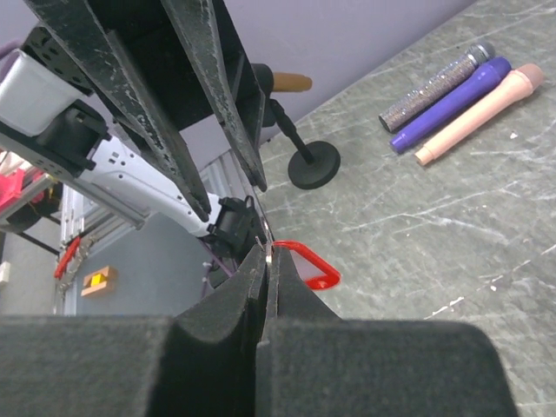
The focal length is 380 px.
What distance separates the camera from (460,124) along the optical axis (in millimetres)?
615

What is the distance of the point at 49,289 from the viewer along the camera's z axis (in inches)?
89.03

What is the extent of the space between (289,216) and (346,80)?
0.361 m

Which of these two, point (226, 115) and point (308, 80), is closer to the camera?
point (226, 115)

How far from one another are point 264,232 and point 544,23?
2.117ft

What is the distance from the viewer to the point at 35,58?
32.0 cm

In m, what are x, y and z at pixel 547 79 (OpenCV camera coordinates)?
(0.454, -0.217, 0.616)

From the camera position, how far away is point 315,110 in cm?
84.3

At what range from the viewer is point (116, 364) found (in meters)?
0.031

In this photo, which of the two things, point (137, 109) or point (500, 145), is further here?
point (500, 145)

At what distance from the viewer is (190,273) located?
767mm

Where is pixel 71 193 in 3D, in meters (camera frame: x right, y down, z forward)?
(-0.641, -0.048, 1.179)

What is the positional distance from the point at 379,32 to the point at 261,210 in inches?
18.10

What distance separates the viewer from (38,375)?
31mm

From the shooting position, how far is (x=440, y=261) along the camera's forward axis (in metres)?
0.552

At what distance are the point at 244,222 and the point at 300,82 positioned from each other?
267 millimetres
